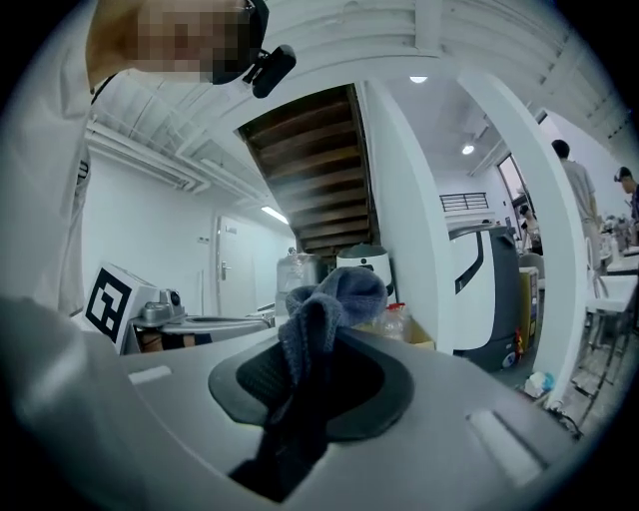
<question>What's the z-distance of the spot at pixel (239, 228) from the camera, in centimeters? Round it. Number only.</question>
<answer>289</answer>
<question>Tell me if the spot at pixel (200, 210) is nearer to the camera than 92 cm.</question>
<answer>No.</answer>
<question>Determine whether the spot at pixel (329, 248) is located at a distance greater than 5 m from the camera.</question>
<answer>No.</answer>
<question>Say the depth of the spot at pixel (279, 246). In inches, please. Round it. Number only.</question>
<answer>167</answer>
